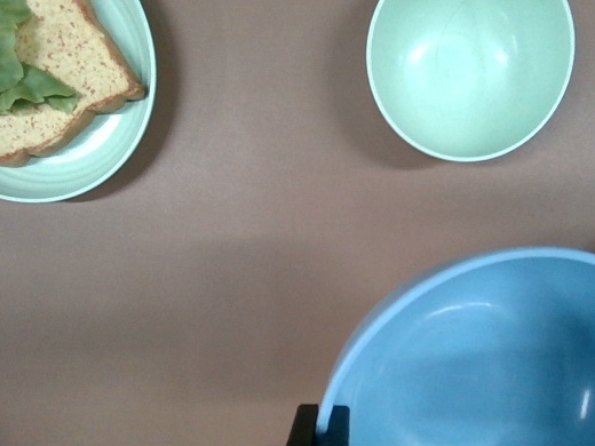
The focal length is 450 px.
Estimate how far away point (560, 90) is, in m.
0.29
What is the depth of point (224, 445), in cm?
40.3
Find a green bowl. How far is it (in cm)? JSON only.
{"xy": [469, 74], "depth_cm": 33.2}
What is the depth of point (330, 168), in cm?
35.3
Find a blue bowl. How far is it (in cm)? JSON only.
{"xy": [533, 372], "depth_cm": 18.7}
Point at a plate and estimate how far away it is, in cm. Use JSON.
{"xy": [61, 176], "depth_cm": 34.3}
